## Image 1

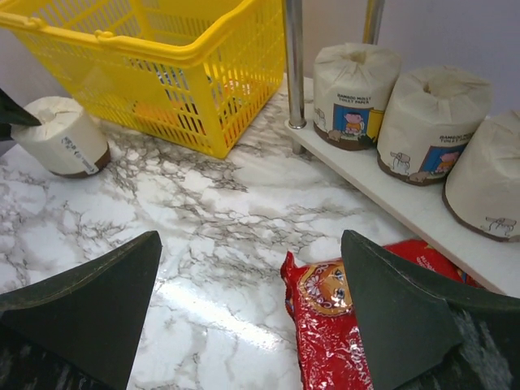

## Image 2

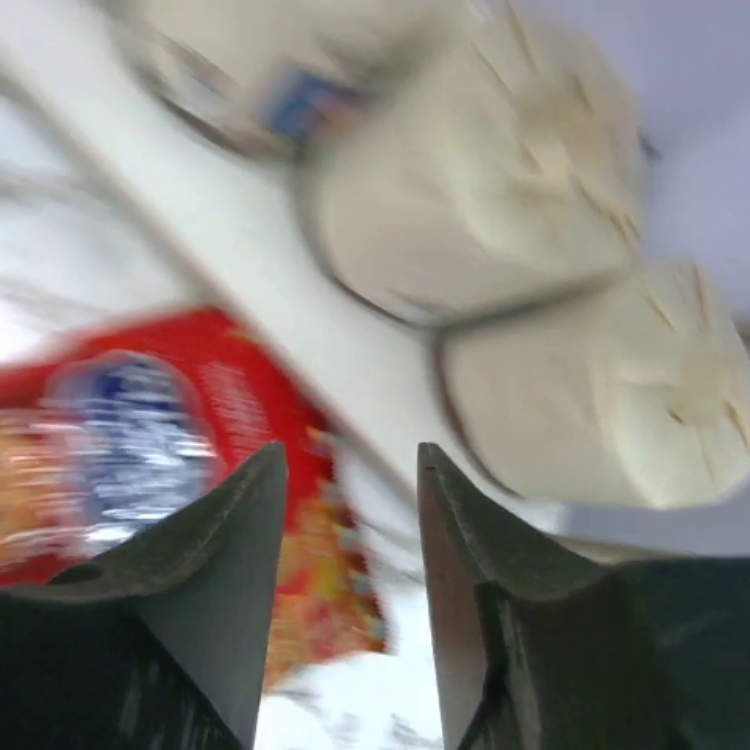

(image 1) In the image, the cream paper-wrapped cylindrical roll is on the right.
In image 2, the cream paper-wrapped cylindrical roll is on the right.
